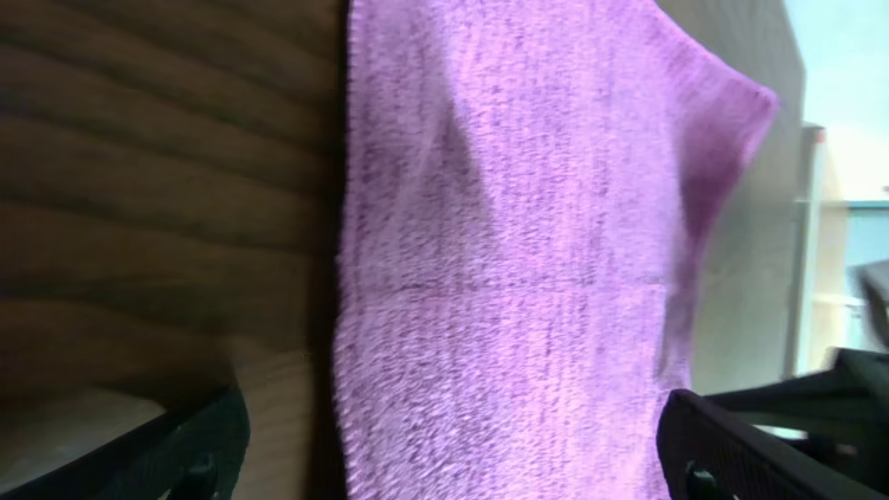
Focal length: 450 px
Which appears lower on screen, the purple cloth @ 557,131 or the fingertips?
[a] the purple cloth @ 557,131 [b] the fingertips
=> b
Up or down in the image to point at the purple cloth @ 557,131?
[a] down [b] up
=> b
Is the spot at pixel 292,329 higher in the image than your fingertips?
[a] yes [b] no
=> a
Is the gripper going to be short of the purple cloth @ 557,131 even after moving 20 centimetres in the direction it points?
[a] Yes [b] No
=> b
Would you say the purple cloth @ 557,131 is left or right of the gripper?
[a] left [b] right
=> b
